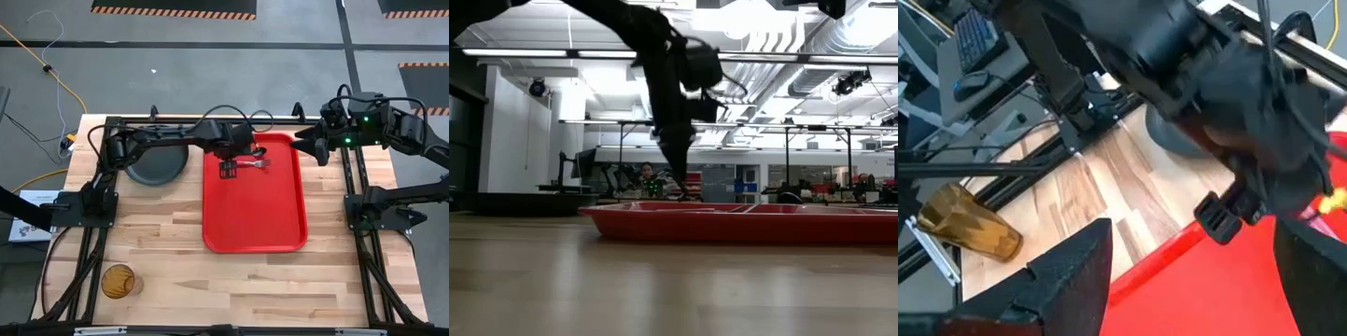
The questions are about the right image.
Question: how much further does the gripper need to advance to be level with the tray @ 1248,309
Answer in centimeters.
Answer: Approx. 27.1 centimeters.

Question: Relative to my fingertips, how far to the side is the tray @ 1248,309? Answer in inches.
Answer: Right: 3.7 inches.

